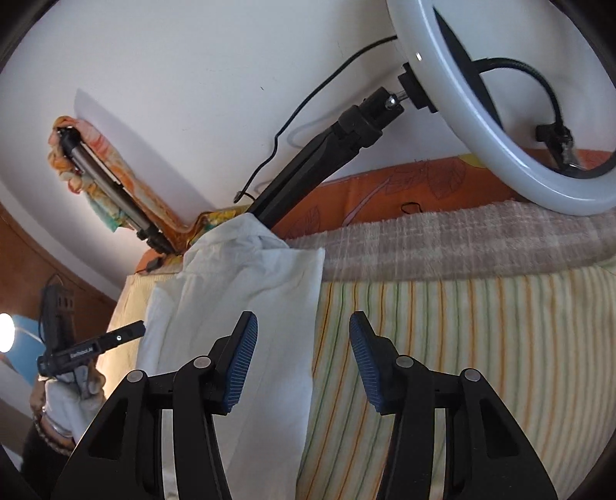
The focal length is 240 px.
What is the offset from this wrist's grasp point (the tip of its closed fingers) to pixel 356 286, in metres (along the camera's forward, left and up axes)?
(0.027, -0.034, 0.016)

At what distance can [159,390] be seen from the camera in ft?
0.197

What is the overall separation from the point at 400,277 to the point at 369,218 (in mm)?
67

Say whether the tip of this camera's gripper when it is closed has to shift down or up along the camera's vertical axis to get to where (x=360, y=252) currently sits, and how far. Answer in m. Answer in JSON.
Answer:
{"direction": "up", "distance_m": 0.039}

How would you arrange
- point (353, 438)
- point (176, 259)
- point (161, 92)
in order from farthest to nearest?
1. point (176, 259)
2. point (161, 92)
3. point (353, 438)

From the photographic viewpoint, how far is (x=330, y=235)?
204 millimetres

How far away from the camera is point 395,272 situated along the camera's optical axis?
15.3cm

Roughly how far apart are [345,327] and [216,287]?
14.8 centimetres

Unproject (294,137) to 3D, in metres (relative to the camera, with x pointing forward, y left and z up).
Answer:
(0.228, 0.010, 0.126)

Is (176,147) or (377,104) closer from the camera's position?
(377,104)

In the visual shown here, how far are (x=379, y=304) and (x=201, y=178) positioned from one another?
0.298 metres

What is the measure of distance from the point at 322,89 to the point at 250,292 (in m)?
0.197

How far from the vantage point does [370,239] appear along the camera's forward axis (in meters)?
0.179

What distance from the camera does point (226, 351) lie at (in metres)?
0.083

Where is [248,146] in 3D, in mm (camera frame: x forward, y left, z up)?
(253, 65, 129)

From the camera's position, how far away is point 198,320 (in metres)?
0.221

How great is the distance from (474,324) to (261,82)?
26.0 centimetres

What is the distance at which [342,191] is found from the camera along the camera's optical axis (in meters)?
0.235

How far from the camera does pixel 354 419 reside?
0.354ft

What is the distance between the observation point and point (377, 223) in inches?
7.27

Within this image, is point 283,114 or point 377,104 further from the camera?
point 283,114

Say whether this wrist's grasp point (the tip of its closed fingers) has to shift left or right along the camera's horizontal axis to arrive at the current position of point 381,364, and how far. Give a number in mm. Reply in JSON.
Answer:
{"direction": "right", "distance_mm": 26}

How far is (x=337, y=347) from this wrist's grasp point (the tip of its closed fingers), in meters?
0.031

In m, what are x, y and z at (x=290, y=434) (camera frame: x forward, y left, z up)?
(0.118, 0.008, -0.113)

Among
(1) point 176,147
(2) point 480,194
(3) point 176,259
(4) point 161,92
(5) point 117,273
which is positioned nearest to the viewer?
(2) point 480,194

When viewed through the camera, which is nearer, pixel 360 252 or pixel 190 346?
pixel 360 252

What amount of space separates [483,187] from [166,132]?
36.1 centimetres
